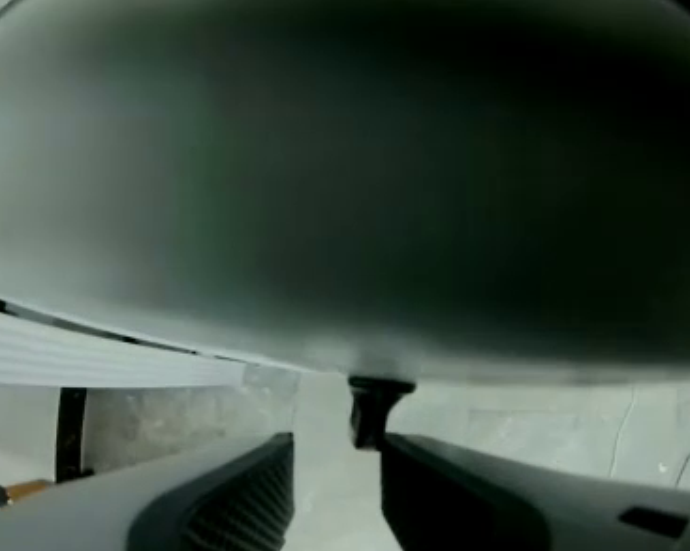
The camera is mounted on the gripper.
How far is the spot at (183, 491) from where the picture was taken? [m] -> 0.046 metres.
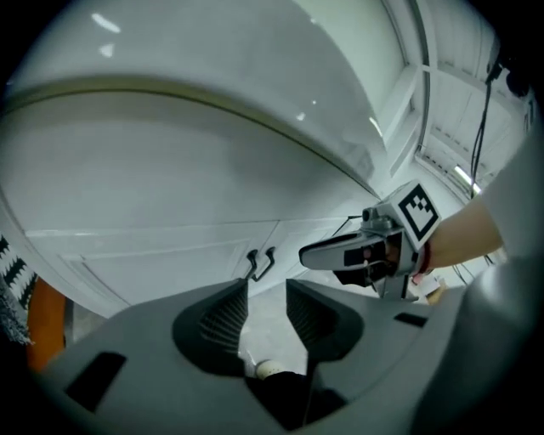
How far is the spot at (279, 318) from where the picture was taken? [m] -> 0.623 metres.
